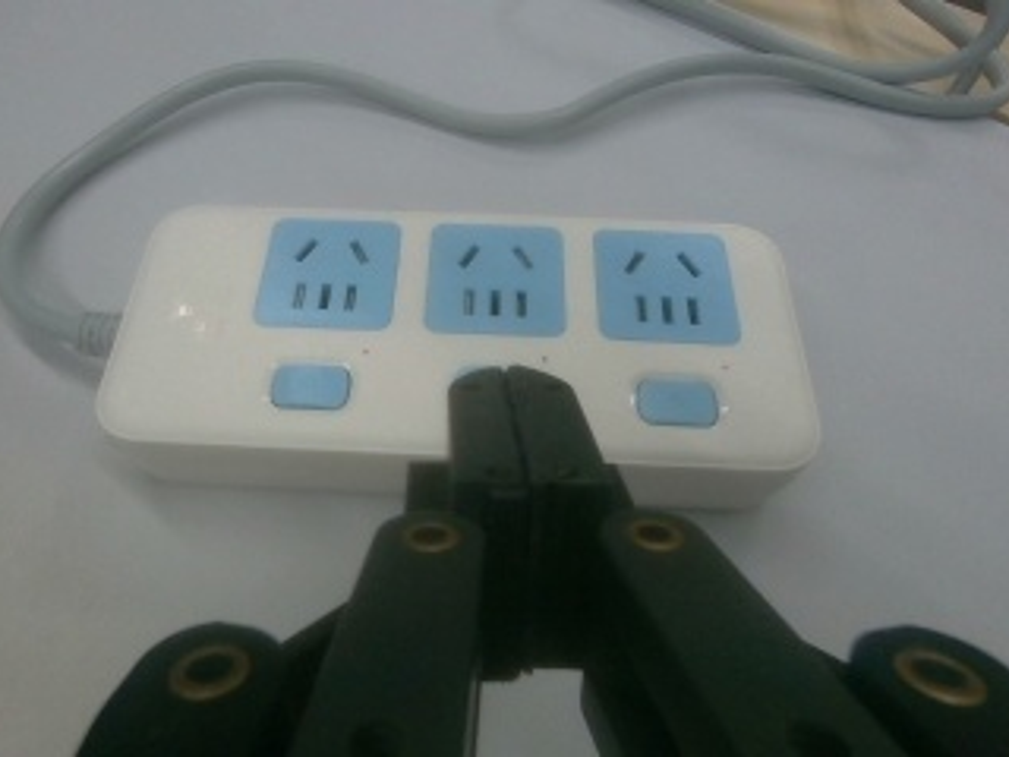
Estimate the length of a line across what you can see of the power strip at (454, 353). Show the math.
Physical size ≈ 16.4 cm
Edges: (117, 339), (804, 369)
Size in the image = √((804 - 117)² + (369 - 339)²) = 688 px
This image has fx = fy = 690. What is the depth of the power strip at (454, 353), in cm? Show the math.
Depth = focal length × physical size / size in the image = 690 × 16.4 / 688 = 16.4 cm
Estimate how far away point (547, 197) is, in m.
0.226
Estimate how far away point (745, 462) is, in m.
0.150
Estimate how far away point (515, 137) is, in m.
0.238
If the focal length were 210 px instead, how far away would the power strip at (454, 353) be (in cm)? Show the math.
Depth = focal length × physical size / size in the image = 210 × 16.4 / 688 = 5.0 cm
